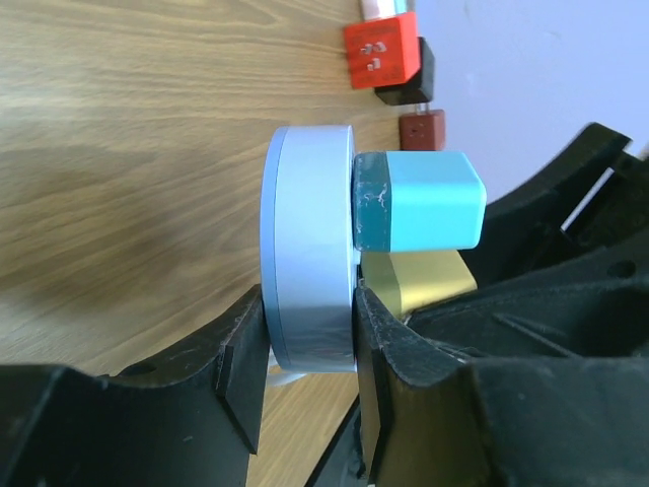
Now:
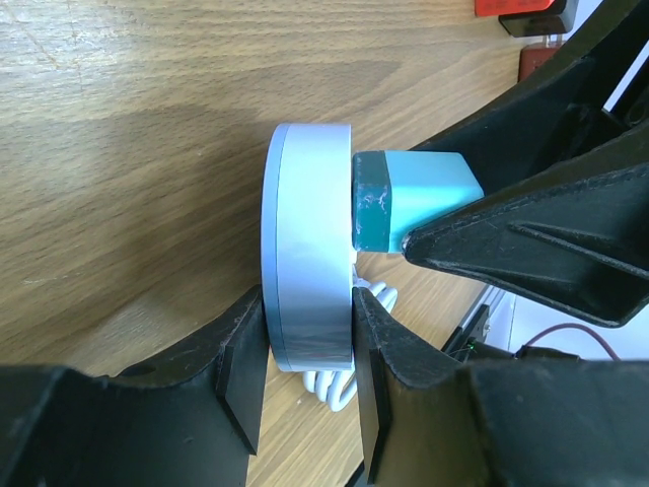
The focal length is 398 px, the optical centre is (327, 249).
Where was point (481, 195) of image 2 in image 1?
moved
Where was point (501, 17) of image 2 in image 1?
[376, 89]
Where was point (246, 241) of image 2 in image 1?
[151, 270]
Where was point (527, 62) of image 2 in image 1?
[406, 127]
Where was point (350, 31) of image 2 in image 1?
[239, 94]
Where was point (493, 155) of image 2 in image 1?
hidden
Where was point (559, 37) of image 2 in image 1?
[426, 105]
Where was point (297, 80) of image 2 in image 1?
[193, 131]
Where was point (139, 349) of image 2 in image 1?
hidden
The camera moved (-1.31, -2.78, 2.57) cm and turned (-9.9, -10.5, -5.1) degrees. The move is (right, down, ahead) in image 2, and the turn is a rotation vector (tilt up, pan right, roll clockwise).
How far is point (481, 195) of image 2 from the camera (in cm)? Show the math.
Same point in image 1: it moved, so can't triangulate
Depth by eye ≈ 13.5 cm
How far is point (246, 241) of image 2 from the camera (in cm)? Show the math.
Same point in image 1: (151, 270)
Lens distortion: small
With the camera's turn undone = (151, 270) rotated by (9.9, 10.5, 5.1) degrees = (233, 190)
Disparity in y = 190 − 241 = -51 px
Pixels from centre = 190 − 249 = -59 px
Depth = (focal length × move down − pixels from centre × move ahead) / disparity = (398 × (-2.78) − (-59) × 2.57) / (-51) = (-1106.44 − (-151.63)) / (-51) = -954.81 / (-51) = 18.7 cm
